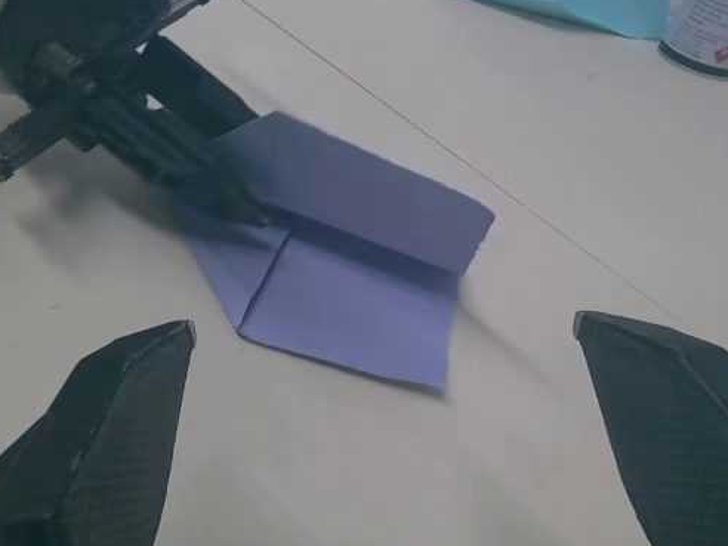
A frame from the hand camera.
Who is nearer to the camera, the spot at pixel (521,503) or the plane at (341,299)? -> Should be the spot at pixel (521,503).
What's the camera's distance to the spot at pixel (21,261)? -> Close to 19.5 centimetres.
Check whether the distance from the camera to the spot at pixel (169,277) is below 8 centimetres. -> no
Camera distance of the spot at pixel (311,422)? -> I'd say 17.6 centimetres.
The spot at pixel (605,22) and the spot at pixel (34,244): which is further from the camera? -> That would be the spot at pixel (605,22).
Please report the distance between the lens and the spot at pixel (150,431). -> About 7.9 centimetres from the camera.
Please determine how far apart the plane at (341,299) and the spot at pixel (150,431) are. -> Looks like 13.3 centimetres.
